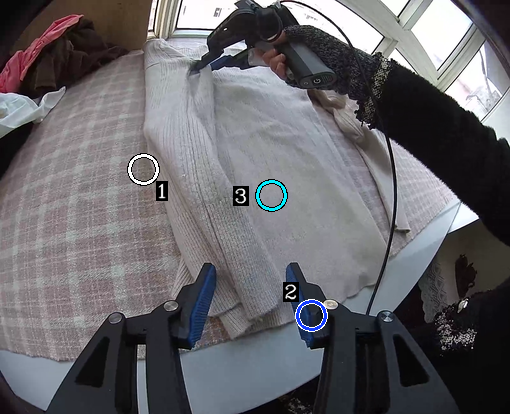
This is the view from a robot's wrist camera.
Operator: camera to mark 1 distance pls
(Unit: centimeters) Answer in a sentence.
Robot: The camera sees mark 1 at a depth of 16.7 centimetres.
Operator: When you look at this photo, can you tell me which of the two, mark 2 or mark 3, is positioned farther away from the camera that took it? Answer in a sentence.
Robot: Between mark 2 and mark 3, the one lying at greater depth is mark 3.
